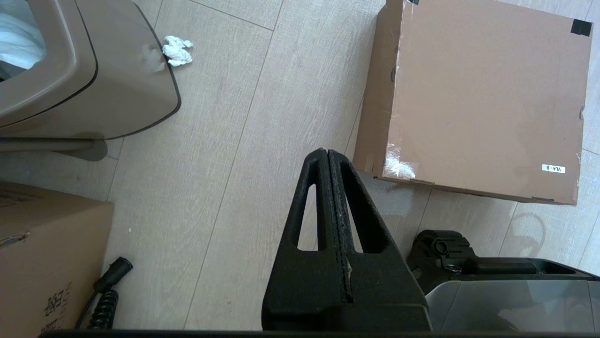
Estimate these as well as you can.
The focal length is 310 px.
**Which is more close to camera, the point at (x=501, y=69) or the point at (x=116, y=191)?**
the point at (x=501, y=69)

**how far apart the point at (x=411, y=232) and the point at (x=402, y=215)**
about 42 millimetres

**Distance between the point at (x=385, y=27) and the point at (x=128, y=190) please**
about 565 millimetres

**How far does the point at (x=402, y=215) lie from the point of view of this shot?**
about 627 millimetres

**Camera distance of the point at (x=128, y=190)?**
about 596 millimetres

